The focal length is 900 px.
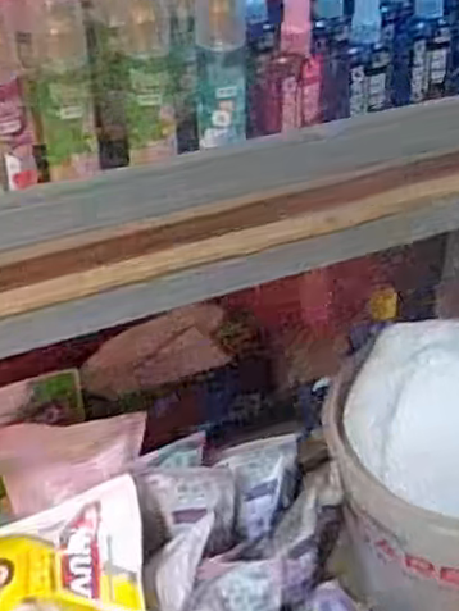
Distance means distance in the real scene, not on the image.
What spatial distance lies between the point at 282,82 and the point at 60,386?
0.389m

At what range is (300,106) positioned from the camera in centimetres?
65.8

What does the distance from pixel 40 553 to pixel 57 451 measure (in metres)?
0.089

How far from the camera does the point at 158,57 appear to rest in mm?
610

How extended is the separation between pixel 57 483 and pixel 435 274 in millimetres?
494

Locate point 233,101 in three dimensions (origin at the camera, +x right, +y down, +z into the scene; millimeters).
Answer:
(3, -147, 636)

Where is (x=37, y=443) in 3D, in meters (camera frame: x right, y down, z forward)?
(-0.174, 0.124, 0.861)

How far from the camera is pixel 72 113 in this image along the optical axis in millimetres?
610

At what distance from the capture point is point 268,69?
0.676 meters

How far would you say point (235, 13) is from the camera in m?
0.609

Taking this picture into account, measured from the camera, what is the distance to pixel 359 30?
27.37 inches

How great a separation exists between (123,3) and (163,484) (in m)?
0.464

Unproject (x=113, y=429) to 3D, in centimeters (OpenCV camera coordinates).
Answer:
(-10.6, 11.3, 86.5)

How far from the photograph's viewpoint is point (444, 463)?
2.537 feet

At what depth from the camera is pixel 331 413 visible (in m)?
0.796

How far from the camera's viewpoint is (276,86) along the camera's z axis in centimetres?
66.2
